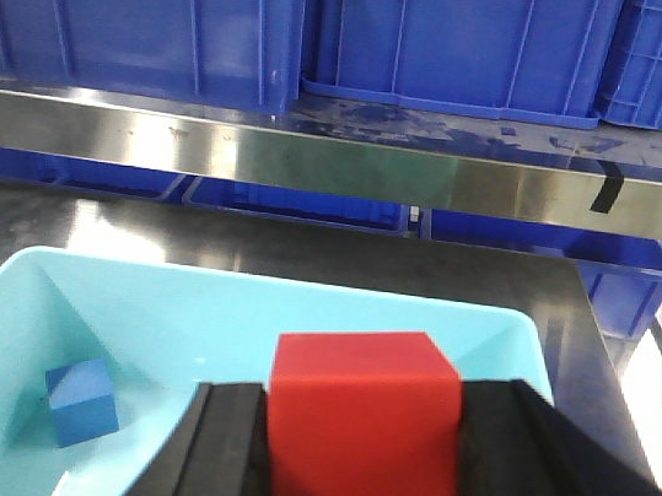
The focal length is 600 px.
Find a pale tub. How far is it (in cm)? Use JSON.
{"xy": [224, 308], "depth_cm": 38.1}
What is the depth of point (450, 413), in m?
0.101
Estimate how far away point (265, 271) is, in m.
0.547
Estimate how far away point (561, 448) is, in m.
0.084
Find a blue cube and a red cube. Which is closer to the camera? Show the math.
Blue cube: pixel (84, 402), depth ≈ 35.9 cm
Red cube: pixel (361, 437), depth ≈ 10.1 cm
Compare the depths: 10.1 < 35.9
Closer: red cube
